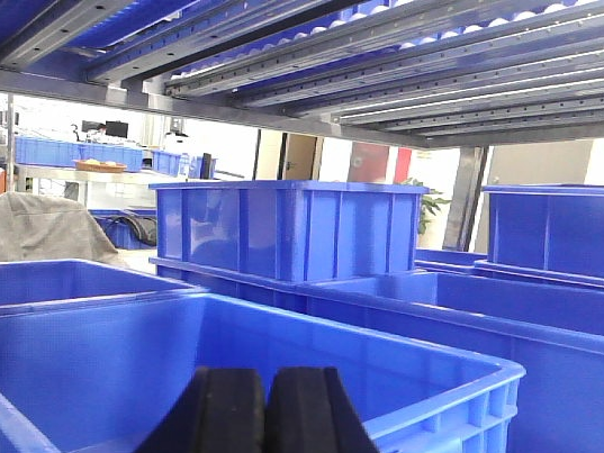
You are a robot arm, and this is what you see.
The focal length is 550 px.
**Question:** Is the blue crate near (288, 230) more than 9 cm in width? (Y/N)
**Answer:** Y.

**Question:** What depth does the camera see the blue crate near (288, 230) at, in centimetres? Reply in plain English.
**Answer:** The depth of the blue crate near (288, 230) is 81.9 cm.

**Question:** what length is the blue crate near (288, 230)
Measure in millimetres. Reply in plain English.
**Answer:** A ruler laid along the blue crate near (288, 230) would read about 482 mm.

